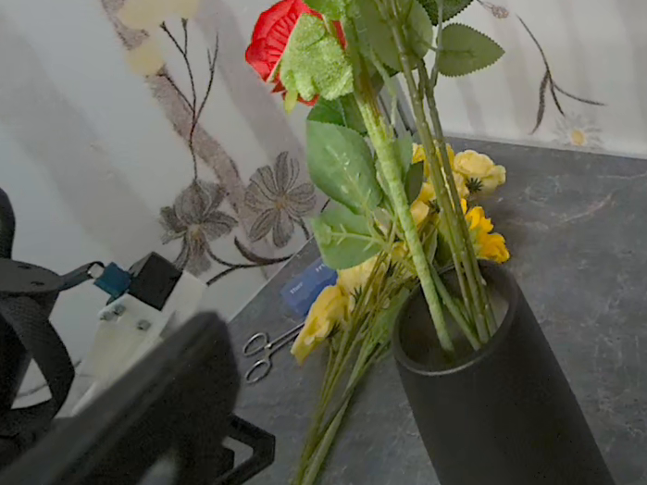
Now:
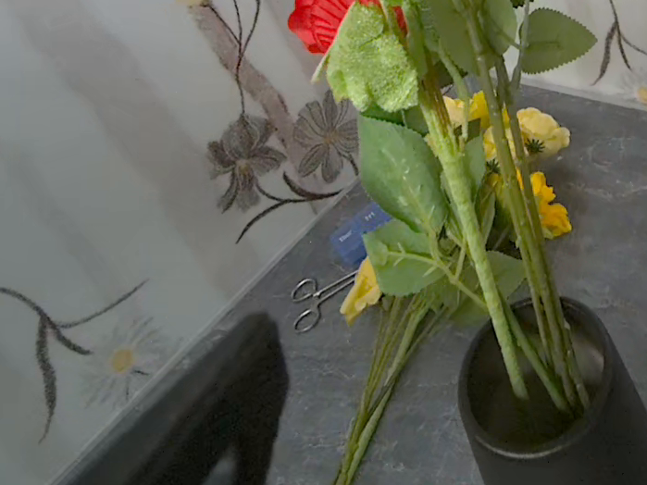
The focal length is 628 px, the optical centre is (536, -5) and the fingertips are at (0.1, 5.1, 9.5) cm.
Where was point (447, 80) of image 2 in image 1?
[378, 81]
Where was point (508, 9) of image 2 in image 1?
[427, 23]
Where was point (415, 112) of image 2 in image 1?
[351, 100]
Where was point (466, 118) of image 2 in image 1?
[397, 120]
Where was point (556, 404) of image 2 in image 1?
[474, 348]
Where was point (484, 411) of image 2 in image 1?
[418, 357]
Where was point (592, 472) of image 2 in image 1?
[500, 386]
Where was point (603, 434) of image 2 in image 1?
[509, 354]
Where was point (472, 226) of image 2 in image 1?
[401, 201]
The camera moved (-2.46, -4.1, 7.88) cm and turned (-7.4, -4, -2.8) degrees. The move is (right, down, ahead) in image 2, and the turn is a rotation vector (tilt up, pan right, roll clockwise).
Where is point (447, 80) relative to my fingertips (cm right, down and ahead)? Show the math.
In image 1: (378, 81)
Lens distortion: small
Without the rotation = (378, 81) rotated by (7.4, 4, 2.8) degrees = (423, -8)
Parallax in y = -8 − 80 = -88 px
Pixels from centre = -8 − (-5) = -3 px
Depth = (focal length × move down − pixels from centre × move ahead) / parallax = (628 × (-4.1) − (-3) × 7.88) / (-88) = (-2574.8 − (-23.64)) / (-88) = -2551.16 / (-88) = 29.0 cm
Right of the camera ≈ -4.1 cm
Down from the camera ≈ 3.6 cm
From the fingertips = (right, down, depth) − fingertips = (-4.1, 3.6, 29.0) − (0.1, 5.1, 9.5) = (-4.2, -1.5, 19.5) cm
Between the fingers? no
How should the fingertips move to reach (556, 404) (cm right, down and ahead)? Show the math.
In image 1: (474, 348)
Lens distortion: small
Without the rotation = (474, 348) rotated by (7.4, 4, 2.8) degrees = (506, 244)
Parallax in y = 244 − 404 = -160 px
Pixels from centre = 244 − (-5) = 249 px
Depth = (focal length × move down − pixels from centre × move ahead) / parallax = (628 × (-4.1) − 249 × 7.88) / (-160) = (-2574.8 − 1962.12) / (-160) = -4536.92 / (-160) = 28.4 cm
Right of the camera ≈ 0.9 cm
Down from the camera ≈ 17.4 cm
From the fingertips = (right, down, depth) − fingertips = (0.9, 17.4, 28.4) − (0.1, 5.1, 9.5) = (0.8, 12.3, 18.9) cm
Between the fingers? no
